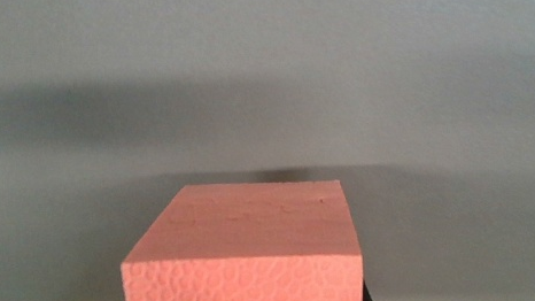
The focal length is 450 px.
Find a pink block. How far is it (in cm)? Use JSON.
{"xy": [243, 278], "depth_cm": 10.5}
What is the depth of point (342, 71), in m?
0.195
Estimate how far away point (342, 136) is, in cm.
20.2
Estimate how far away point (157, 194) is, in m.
0.215
